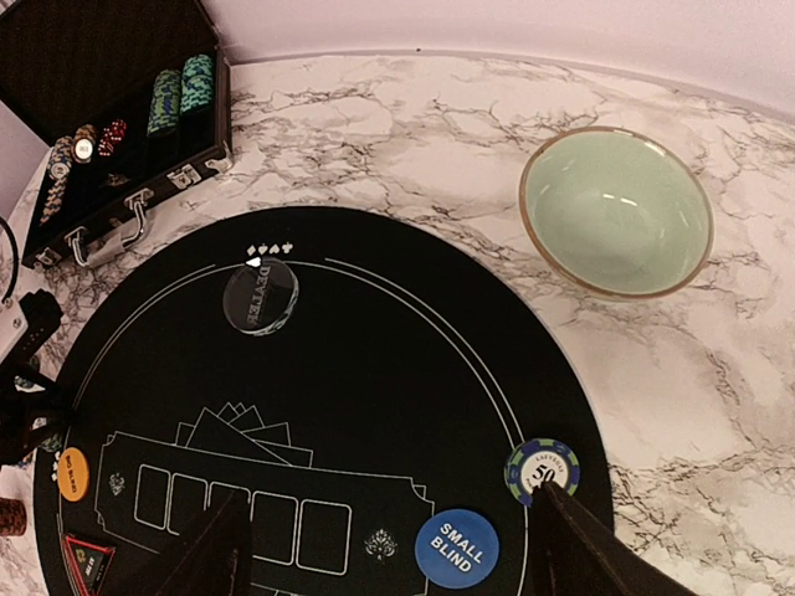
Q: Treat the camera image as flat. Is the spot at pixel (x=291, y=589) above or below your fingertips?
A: The spot at pixel (x=291, y=589) appears below the fingertips in the camera image.
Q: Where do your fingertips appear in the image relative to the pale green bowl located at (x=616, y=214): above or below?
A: In the image, the fingertips are below the pale green bowl located at (x=616, y=214).
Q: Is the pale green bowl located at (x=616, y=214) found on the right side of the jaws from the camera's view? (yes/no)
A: yes
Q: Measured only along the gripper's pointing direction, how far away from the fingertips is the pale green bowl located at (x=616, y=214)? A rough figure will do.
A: Close to 19 cm.
